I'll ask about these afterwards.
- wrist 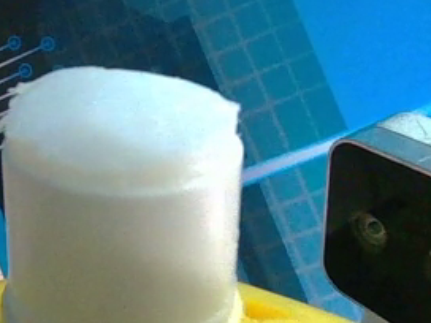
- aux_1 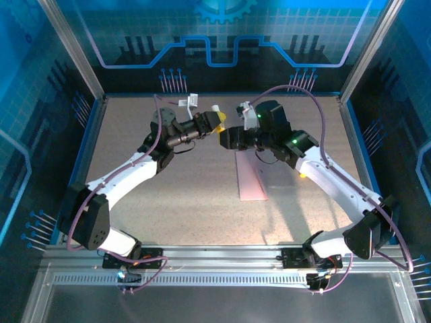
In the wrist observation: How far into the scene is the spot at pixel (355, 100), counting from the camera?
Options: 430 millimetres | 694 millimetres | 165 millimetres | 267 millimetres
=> 694 millimetres
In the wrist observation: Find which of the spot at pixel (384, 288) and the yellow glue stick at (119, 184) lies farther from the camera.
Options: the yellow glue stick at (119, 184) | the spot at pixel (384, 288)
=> the spot at pixel (384, 288)
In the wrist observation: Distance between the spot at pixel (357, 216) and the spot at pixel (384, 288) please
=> 17 millimetres
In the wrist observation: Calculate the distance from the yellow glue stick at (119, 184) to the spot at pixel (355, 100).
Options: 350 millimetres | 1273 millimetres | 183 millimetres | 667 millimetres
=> 667 millimetres
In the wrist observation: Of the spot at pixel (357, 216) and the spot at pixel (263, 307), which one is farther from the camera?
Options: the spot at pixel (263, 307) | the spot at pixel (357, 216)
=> the spot at pixel (357, 216)
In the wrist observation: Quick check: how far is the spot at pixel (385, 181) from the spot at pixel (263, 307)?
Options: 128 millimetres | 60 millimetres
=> 60 millimetres
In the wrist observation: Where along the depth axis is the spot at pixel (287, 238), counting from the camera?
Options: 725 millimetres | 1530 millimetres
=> 725 millimetres
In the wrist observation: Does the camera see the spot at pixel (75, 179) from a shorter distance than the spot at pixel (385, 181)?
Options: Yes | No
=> Yes
